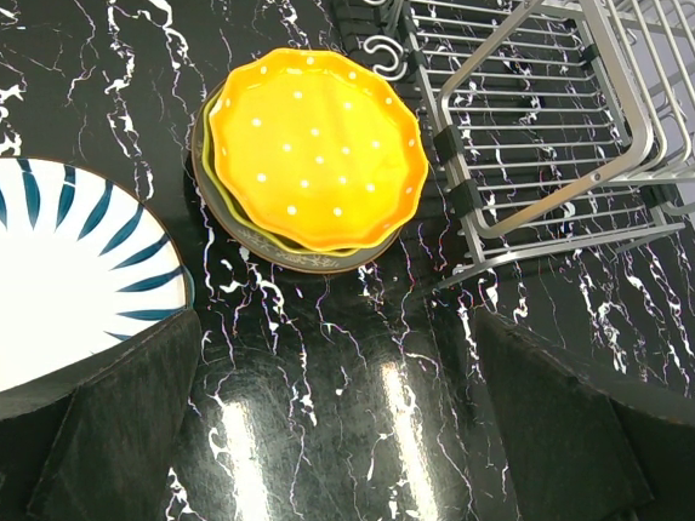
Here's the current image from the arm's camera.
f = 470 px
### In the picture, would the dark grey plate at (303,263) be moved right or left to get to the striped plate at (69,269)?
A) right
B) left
B

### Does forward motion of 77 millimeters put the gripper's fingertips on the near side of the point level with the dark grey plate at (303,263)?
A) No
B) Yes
B

